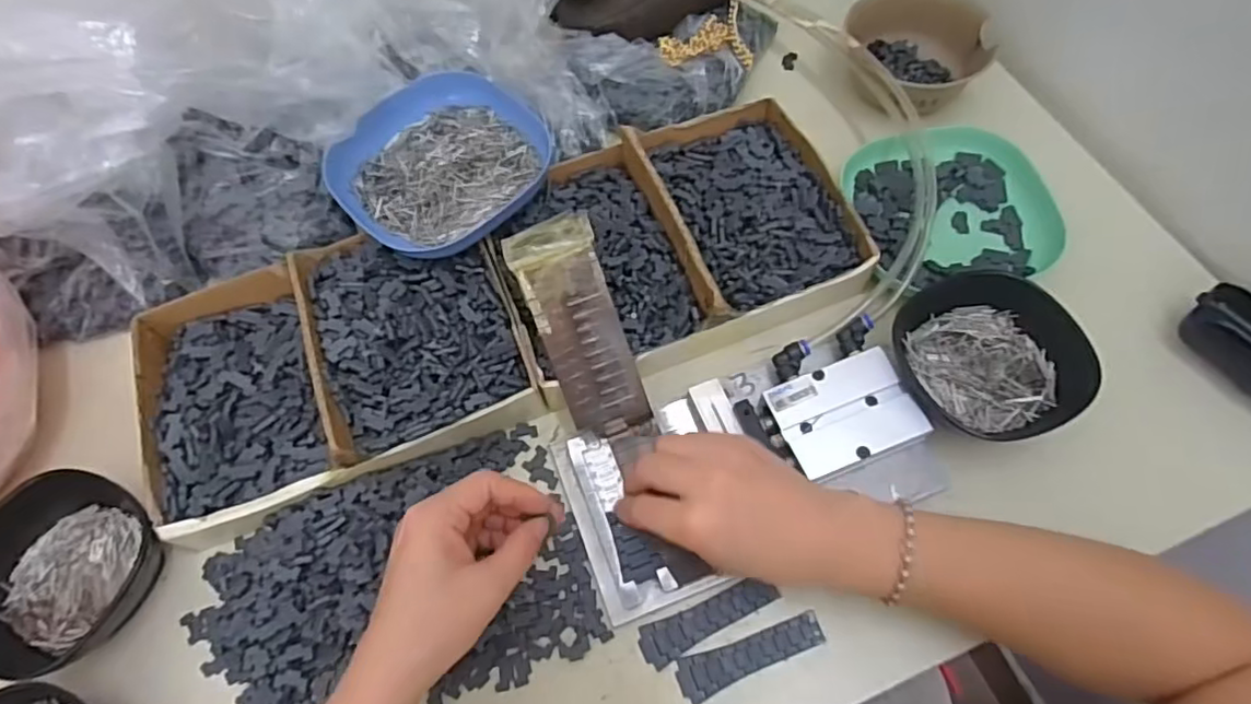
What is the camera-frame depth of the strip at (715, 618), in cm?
38.9
